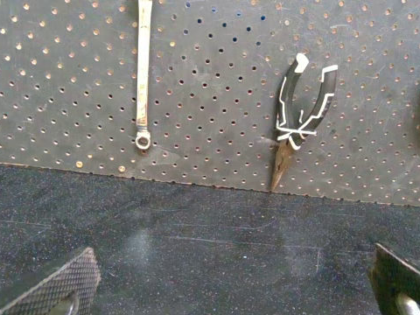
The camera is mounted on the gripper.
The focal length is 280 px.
Prompt: Give the two-axis move, ignoring depth, that centers the gripper on the long silver wrench @ (142, 70).
Response: Left by 10.6 centimeters, up by 2.3 centimeters.

Prompt: How far should the end effector advance along its axis to be level with the long silver wrench @ (142, 70)?
Response: Approx. 23.9 centimeters.

